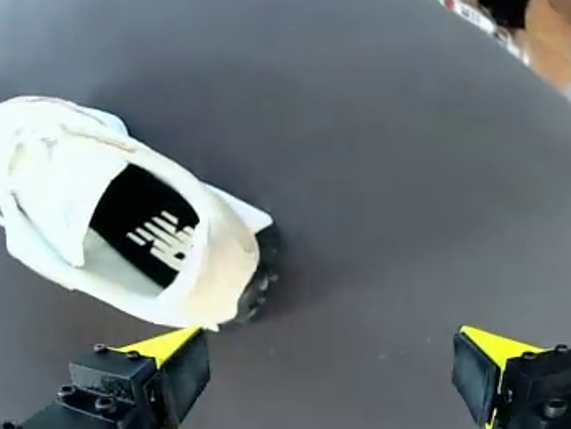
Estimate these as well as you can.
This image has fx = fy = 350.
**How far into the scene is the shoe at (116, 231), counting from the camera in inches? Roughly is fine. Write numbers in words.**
Nine inches.

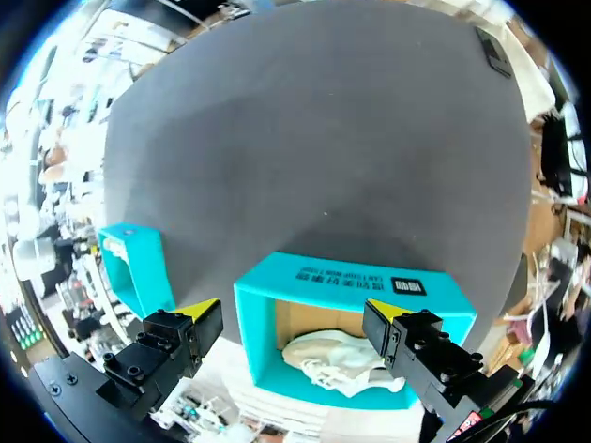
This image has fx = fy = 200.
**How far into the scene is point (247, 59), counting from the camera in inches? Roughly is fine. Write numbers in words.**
Thirteen inches.

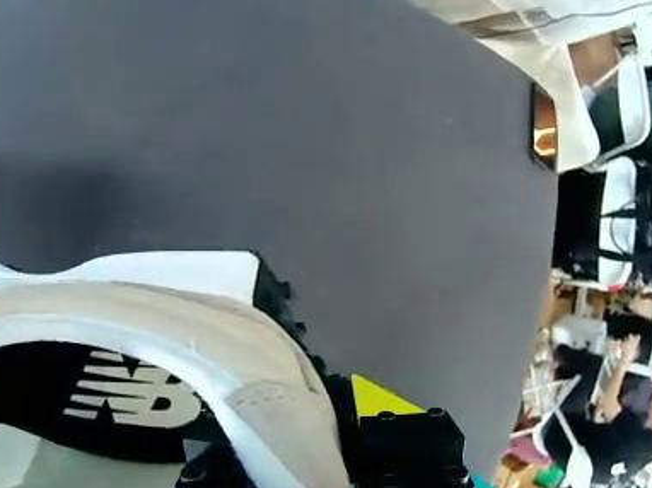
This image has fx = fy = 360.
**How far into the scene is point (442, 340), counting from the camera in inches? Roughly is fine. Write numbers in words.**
Nineteen inches.

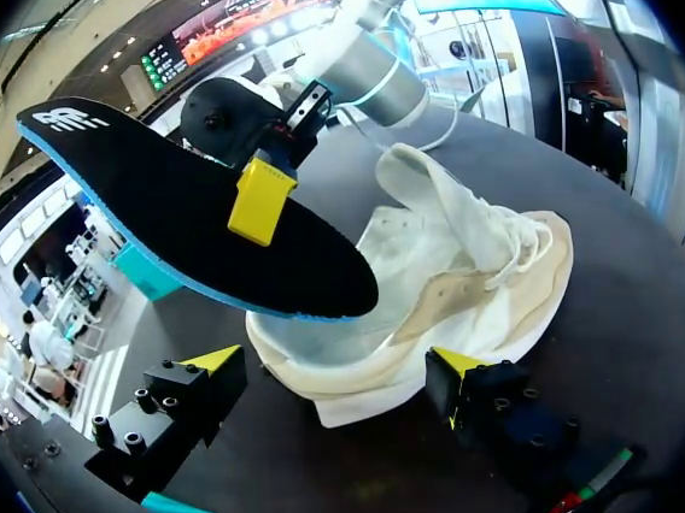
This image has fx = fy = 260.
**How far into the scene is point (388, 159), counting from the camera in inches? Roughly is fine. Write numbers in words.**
Five inches.

